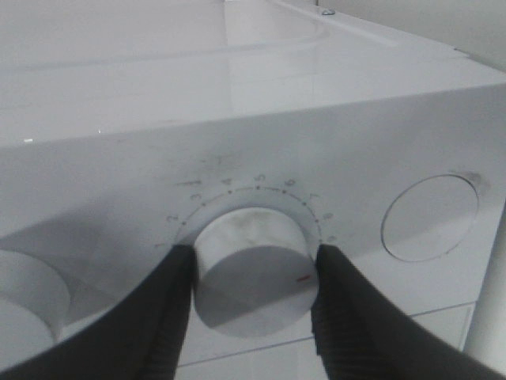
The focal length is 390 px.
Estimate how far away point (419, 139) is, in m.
0.118
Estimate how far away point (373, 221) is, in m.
0.127
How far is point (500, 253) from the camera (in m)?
0.163
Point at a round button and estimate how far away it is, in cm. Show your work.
Position in the image: (431, 218)
Endpoints: (385, 248), (475, 188)
Size in the image = sqrt((475 - 385)^2 + (248 - 188)^2) = 108 px
Physical size ≈ 3.5 cm
Distance from the camera = focal length * physical size / size in the image = 390 * 3.5 / 108 = 12.6 cm
